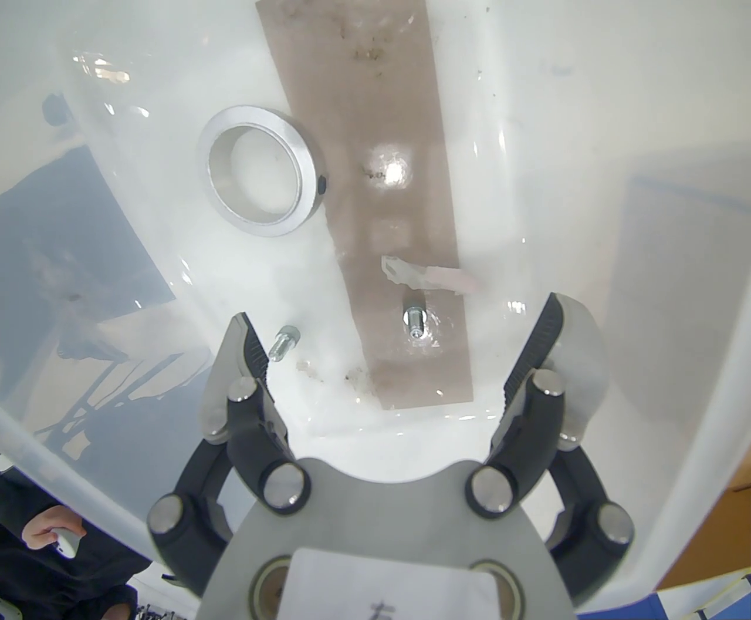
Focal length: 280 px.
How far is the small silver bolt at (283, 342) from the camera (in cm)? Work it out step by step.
Actual size ≈ 2.3 cm
Opposite edges: (274, 361), (293, 326)
Size in the image = √((293 − 274)² + (361 − 326)²) = 40 px
Depth = focal length × actual size / size in the image = 280 × 2.3 / 40 = 16.1 cm
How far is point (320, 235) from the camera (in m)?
0.134
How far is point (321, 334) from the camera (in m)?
0.163
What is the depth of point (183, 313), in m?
0.156
